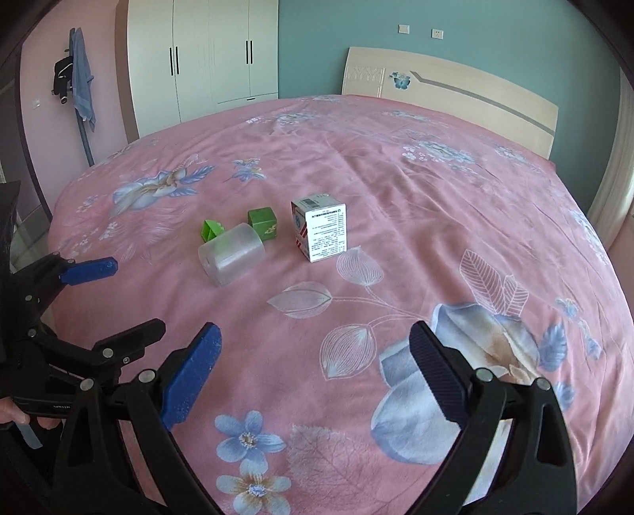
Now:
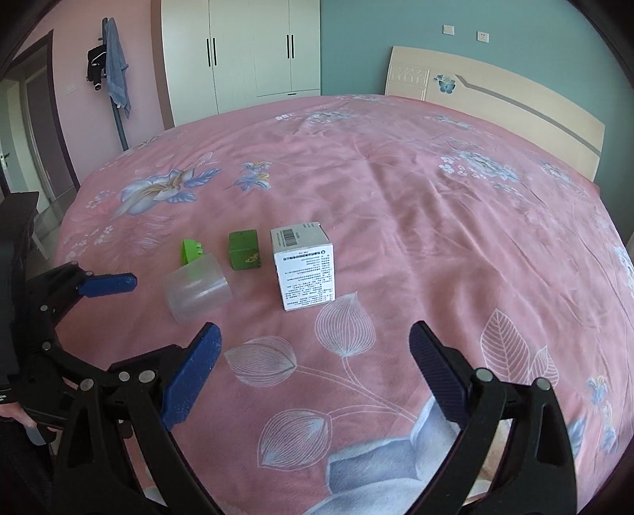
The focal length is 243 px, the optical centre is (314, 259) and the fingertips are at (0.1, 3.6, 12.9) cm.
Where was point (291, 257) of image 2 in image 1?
[317, 215]
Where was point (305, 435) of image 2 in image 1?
[356, 344]
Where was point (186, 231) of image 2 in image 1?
[197, 218]
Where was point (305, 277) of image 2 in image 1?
[326, 231]
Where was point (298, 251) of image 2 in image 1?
[322, 210]
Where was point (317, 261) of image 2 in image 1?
[335, 217]
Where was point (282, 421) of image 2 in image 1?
[334, 337]
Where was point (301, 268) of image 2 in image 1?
[324, 224]
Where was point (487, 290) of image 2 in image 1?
[457, 237]
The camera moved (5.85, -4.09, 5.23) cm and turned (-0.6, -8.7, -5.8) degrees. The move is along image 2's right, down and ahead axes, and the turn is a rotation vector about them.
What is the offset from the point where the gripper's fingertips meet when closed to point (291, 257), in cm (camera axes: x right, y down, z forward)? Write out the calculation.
In image 1: (317, 215)
Lens distortion: small
Corrected for the turn = (317, 215) rotated by (0.6, 8.7, 5.8) degrees = (359, 214)
Parallax in x = 359 - 291 = 68 px
Pixels from centre = 359 - 314 = 45 px
Depth = (focal length × move right - pixels from centre × move ahead) / parallax = (243 × 5.85 - 45 × 5.23) / 68 = (1421.55 - 235.35) / 68 = 1186.2 / 68 = 17.4 cm
Right of the camera = (x - centre x) × depth / focal length = (291 - 314) × 17.4 / 243 = -1.6 cm
Down from the camera = (y - centre y) × depth / focal length = (257 - 259) × 17.4 / 243 = -0.1 cm
Offset = (right, down, depth) - fingertips = (-1.6, -0.1, 17.4) - (0.1, 3.6, 12.9) = (-1.7, -3.7, 4.5) cm
Between the fingers? no
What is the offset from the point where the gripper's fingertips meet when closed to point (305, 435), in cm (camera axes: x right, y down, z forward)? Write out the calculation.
In image 1: (356, 344)
Lens distortion: too large to triangulate
Depth by eye ≈ 12.3 cm
Right of the camera ≈ -0.6 cm
Down from the camera ≈ 11.0 cm
Offset = (right, down, depth) - fingertips = (-0.6, 11.0, 12.3) - (0.1, 3.6, 12.9) = (-0.7, 7.4, -0.6) cm
Between the fingers? no
